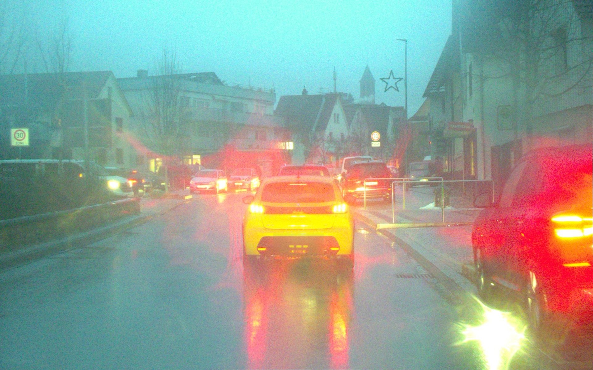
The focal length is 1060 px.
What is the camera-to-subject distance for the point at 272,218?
50.9 ft

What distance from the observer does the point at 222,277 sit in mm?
15243

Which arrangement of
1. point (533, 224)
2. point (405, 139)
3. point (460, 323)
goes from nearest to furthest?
point (533, 224) < point (460, 323) < point (405, 139)

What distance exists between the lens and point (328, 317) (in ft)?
50.6

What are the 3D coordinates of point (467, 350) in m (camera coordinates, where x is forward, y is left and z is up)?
(8.99, -1.47, -1.43)

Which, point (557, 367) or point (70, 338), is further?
point (70, 338)

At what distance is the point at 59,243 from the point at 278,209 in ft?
21.4

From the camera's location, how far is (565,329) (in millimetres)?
9014

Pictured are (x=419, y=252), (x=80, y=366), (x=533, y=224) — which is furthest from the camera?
(x=419, y=252)

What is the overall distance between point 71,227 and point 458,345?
50.5 feet

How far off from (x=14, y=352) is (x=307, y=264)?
22.9 ft

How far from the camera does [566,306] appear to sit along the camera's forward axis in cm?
856

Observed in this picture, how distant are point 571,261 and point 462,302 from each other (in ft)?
12.9

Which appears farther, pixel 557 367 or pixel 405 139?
pixel 405 139

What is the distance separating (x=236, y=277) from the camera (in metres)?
15.3

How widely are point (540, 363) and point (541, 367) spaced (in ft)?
0.33

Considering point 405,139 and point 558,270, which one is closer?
point 558,270

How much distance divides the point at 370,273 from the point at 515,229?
5.35 m

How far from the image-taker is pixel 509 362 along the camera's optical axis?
8.41 m

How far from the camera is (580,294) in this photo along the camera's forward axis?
824cm

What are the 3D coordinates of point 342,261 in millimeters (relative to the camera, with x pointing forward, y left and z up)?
(15406, -706, -1162)

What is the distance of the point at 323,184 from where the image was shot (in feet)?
51.7

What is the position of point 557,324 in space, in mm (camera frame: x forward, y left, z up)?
(8813, -2191, -1189)
